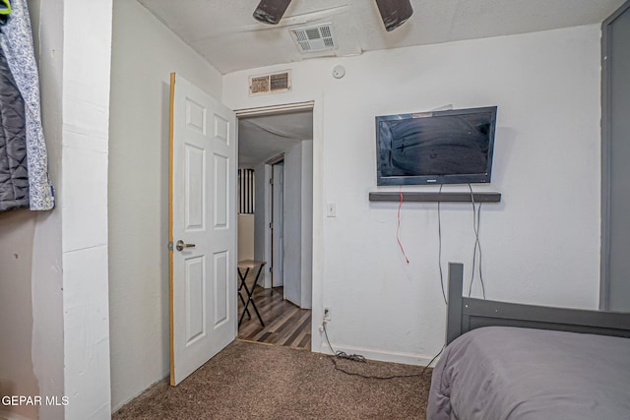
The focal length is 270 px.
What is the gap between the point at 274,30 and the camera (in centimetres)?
185

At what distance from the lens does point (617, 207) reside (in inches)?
65.1

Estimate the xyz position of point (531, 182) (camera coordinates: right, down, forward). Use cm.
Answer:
(150, -19, 185)

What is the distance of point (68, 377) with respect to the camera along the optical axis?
914 mm

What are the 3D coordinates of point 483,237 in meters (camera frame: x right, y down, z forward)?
(1.22, 0.20, 1.92)

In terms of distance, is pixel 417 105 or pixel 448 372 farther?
pixel 417 105

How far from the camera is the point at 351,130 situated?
2152mm

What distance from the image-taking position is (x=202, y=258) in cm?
198

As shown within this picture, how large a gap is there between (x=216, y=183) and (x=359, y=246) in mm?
1257

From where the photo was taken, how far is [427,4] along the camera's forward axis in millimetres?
1609

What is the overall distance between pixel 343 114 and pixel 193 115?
1.13 m

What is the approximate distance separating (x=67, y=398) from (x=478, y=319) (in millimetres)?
1630

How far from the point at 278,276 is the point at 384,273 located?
2.65 meters

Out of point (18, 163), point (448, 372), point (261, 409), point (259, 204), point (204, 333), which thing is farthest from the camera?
point (259, 204)

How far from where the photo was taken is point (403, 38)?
1.95 meters

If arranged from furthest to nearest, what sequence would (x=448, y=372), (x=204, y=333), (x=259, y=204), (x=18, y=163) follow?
(x=259, y=204) → (x=204, y=333) → (x=448, y=372) → (x=18, y=163)

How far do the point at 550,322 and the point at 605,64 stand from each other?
1.75m

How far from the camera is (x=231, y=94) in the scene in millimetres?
2436

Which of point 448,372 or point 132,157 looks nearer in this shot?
point 448,372

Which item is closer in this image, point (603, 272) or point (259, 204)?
point (603, 272)

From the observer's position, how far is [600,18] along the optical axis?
171 cm

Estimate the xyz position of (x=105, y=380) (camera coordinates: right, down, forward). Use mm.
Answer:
(-807, 657, 1030)

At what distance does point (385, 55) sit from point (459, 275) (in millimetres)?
1743
